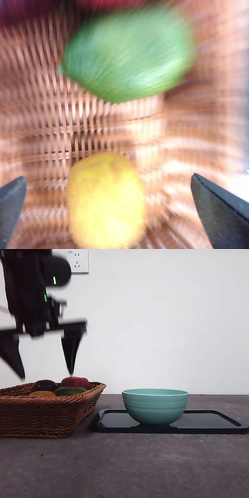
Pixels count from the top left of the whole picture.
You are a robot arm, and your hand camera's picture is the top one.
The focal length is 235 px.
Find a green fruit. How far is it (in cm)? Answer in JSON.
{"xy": [129, 52], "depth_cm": 15.3}
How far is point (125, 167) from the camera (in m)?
0.170
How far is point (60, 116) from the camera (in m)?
0.204
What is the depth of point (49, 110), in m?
0.202
